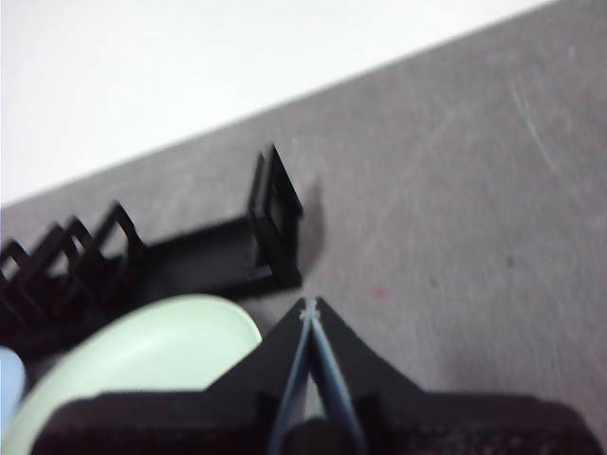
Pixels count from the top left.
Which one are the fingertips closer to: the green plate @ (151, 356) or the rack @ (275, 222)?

The rack.

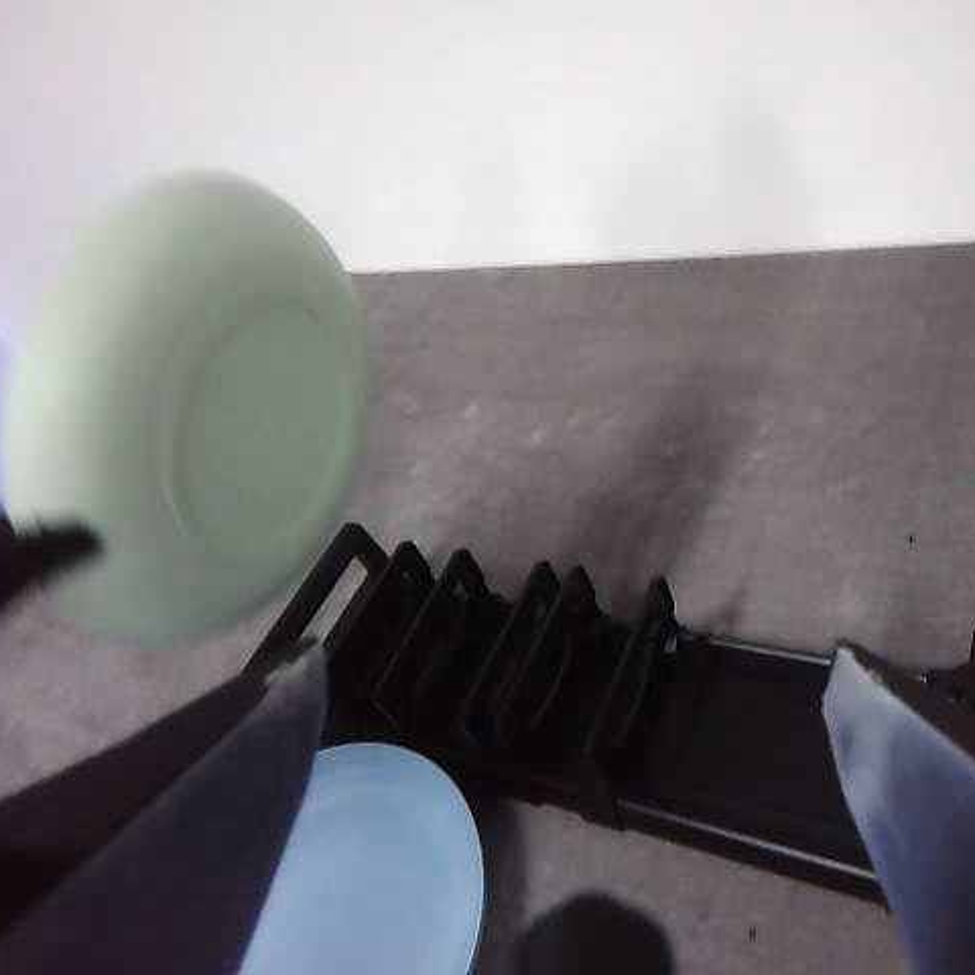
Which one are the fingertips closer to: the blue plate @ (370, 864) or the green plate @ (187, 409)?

The green plate.

